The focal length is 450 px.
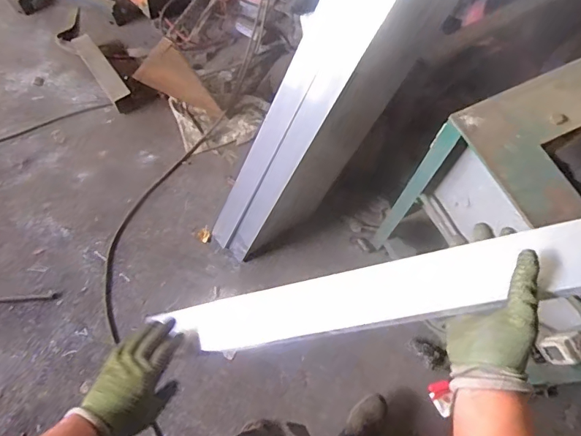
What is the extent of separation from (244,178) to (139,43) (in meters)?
0.887

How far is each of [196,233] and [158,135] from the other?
41.4cm

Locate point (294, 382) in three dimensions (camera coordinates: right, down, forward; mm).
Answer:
(11, 522, 1421)

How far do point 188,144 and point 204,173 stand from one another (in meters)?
0.134

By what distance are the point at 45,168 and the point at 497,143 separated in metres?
1.541

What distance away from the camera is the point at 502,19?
3.768ft

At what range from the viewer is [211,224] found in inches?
62.22

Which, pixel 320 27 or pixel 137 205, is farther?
pixel 137 205

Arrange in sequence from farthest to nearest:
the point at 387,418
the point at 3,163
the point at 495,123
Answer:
the point at 3,163, the point at 387,418, the point at 495,123

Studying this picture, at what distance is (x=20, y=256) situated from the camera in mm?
1554

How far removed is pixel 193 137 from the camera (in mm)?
1701

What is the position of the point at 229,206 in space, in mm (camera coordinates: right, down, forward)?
(-198, -37, 1459)

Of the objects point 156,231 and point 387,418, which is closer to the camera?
point 387,418

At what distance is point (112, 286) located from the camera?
4.920ft

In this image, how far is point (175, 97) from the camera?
1.668 metres

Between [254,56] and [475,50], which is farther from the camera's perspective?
[254,56]

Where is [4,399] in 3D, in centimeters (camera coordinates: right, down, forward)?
(-88.8, 56.0, 138.2)

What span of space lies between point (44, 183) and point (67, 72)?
0.448 m

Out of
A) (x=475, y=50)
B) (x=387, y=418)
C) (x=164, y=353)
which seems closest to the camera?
(x=164, y=353)

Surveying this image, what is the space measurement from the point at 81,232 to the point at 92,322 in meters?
0.319

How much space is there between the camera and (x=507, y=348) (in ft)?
1.553

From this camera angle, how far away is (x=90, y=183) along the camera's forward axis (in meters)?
1.637

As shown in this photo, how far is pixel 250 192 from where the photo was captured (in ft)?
4.468
